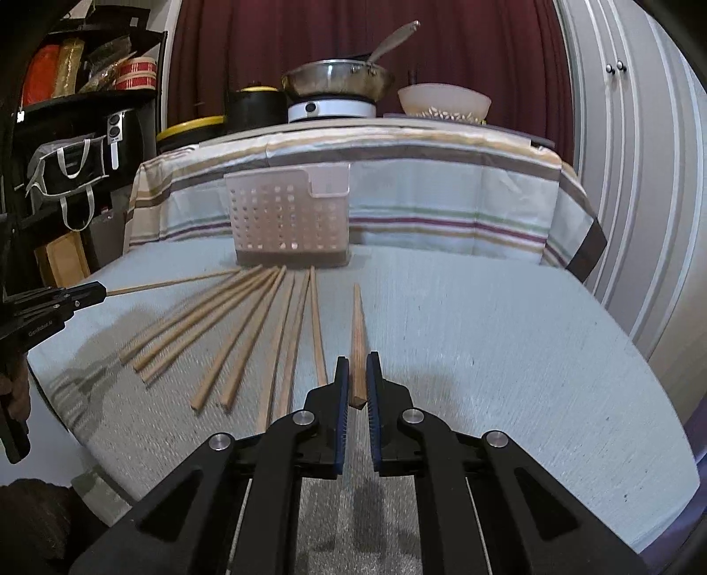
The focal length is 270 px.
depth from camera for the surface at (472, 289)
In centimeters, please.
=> ~33.0 centimeters
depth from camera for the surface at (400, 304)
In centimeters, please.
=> ~30.1 centimeters
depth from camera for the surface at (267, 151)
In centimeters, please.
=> ~51.6 centimeters
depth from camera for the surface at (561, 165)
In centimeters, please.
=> ~37.9 centimeters
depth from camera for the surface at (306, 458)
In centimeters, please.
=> ~6.1 centimeters
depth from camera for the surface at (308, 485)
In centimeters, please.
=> ~12.8 centimeters
